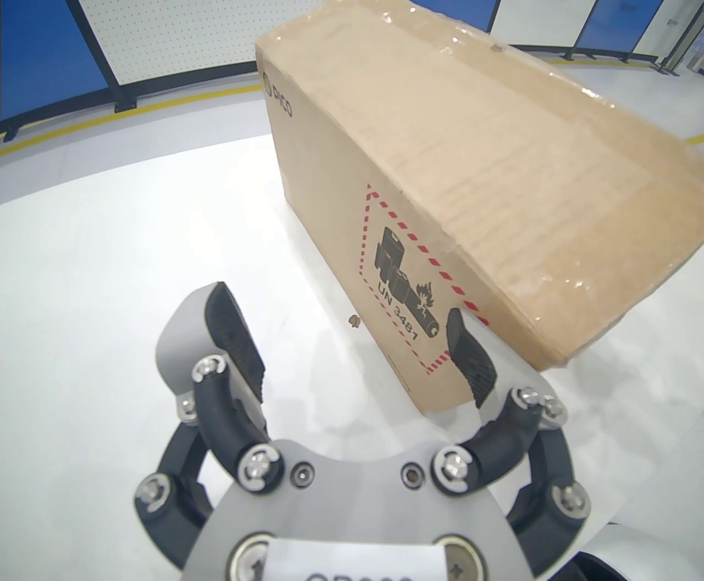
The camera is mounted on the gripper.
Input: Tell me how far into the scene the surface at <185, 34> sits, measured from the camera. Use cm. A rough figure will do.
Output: It's about 149cm away.
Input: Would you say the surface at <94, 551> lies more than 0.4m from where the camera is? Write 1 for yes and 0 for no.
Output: 0
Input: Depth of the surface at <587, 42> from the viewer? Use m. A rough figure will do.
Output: Maybe 2.68m.
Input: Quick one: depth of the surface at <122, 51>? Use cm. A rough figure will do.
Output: I'd estimate 140cm.
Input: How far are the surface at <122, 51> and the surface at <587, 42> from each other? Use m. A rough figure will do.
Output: Around 4.57m, point to point.
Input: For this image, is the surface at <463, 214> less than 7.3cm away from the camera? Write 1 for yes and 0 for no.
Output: 0
